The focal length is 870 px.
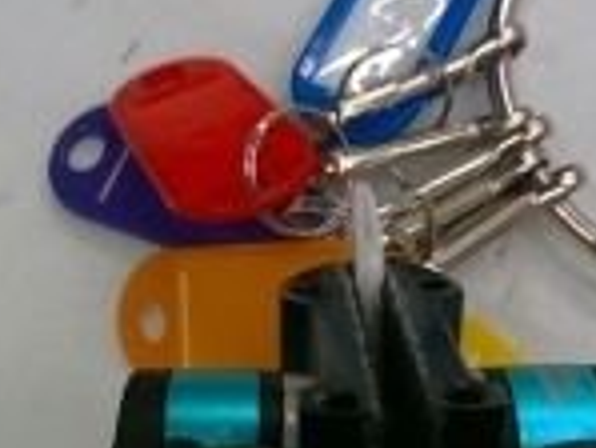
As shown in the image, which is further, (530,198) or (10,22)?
(10,22)

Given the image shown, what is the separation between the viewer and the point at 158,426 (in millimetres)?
84

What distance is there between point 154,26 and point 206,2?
0.033 feet

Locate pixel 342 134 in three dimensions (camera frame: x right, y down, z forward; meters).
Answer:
(0.007, -0.014, 0.142)

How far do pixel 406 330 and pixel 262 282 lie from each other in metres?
0.028

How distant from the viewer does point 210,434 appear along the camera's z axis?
0.084m

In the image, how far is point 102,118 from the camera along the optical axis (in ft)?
0.482

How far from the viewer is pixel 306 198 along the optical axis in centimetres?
12.1

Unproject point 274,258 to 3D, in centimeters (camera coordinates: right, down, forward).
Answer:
(-0.3, 0.5, 11.6)

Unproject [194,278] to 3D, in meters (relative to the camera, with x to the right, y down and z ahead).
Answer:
(-0.015, 0.008, 0.123)

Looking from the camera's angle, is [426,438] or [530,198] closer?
[426,438]

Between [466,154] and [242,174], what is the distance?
0.036 m

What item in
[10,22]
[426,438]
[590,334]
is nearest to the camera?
[426,438]

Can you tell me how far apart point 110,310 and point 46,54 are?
0.049 meters

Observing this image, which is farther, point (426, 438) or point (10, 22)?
point (10, 22)

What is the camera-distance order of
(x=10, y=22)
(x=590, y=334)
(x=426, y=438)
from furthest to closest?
(x=10, y=22)
(x=590, y=334)
(x=426, y=438)

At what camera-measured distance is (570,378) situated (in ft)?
0.277

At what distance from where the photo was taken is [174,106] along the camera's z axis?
136 mm

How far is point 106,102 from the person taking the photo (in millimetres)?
151

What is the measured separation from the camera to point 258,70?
15.1cm

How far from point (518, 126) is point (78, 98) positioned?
7.4cm

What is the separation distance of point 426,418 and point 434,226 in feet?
0.191

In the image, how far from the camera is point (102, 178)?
0.143 m
